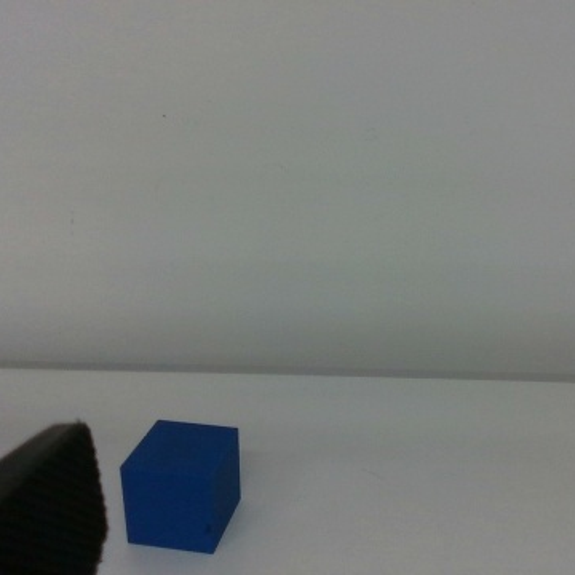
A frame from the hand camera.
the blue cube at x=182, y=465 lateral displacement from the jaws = 10 cm left
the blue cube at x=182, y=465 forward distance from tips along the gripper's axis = 25 cm
